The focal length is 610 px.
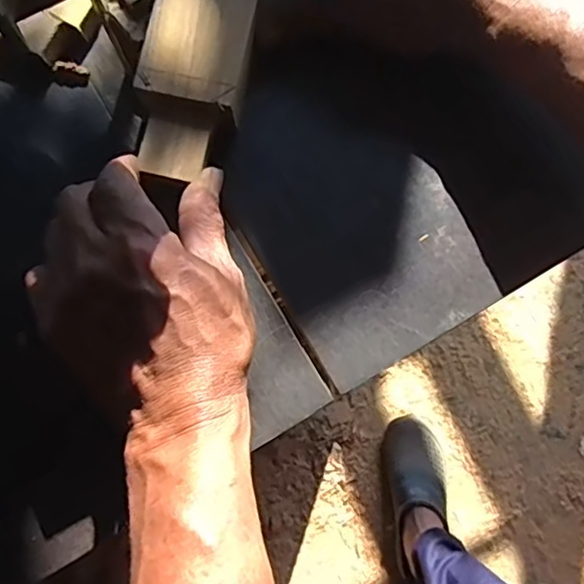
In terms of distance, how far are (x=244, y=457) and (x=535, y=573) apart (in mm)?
1049

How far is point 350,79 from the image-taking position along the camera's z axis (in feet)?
1.065

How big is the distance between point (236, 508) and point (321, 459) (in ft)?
3.006

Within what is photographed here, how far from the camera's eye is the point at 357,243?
320mm

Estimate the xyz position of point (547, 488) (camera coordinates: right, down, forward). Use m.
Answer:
(0.468, 0.359, 1.131)

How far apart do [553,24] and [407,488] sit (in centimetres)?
91.8

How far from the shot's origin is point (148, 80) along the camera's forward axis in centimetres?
29.8

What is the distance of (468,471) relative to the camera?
1.133m

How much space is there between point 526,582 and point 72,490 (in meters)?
1.044

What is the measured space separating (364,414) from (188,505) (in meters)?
0.937

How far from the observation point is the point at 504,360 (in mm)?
1173

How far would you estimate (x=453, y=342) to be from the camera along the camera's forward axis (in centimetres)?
117.4

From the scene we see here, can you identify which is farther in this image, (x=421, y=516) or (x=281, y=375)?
(x=421, y=516)

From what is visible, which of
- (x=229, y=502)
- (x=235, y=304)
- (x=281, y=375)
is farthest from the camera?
(x=281, y=375)

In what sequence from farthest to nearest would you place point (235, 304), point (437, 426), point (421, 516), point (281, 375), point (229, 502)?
point (437, 426)
point (421, 516)
point (281, 375)
point (235, 304)
point (229, 502)

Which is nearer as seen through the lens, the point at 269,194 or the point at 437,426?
the point at 269,194

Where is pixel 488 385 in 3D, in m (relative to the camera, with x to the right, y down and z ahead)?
(0.371, 0.176, 1.161)

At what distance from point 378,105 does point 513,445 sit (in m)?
0.976

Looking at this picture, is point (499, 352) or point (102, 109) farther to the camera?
point (499, 352)

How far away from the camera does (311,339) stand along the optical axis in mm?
312

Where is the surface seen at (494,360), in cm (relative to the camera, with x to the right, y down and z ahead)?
(38.6, 13.1, 117.2)

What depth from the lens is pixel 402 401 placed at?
3.795ft

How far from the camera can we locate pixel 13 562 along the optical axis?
0.973 ft
